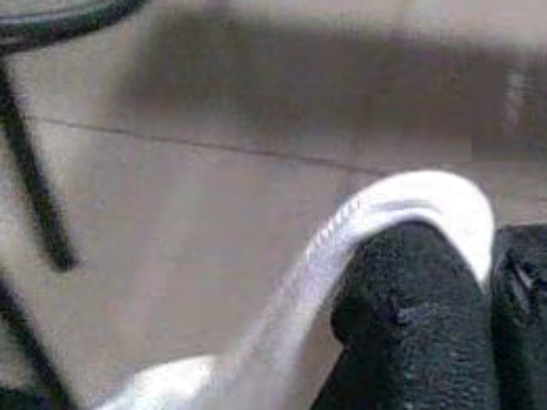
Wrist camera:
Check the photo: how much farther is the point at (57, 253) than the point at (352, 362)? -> 91 cm
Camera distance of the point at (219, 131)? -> 112 cm
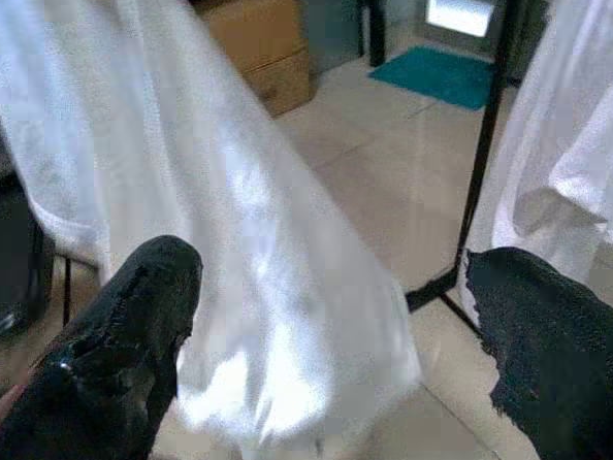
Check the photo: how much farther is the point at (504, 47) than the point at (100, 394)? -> 53 cm
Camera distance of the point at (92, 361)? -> 6 cm
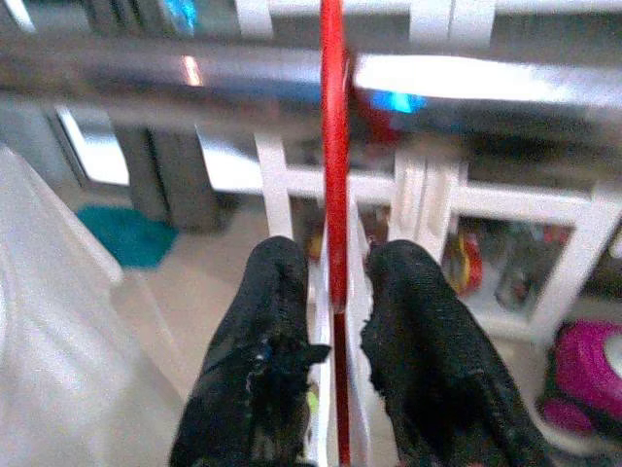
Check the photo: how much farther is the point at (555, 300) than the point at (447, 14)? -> 29 cm
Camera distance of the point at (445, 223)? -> 80 cm
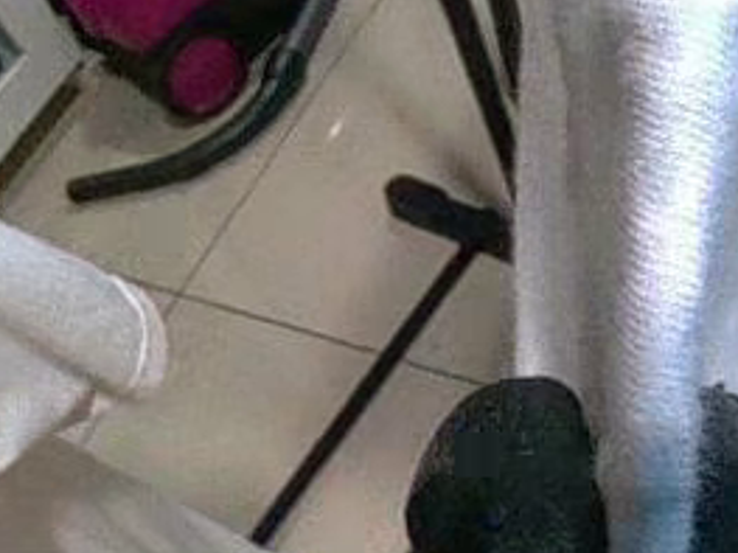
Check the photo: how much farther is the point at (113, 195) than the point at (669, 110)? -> 129 cm
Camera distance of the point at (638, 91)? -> 7 cm
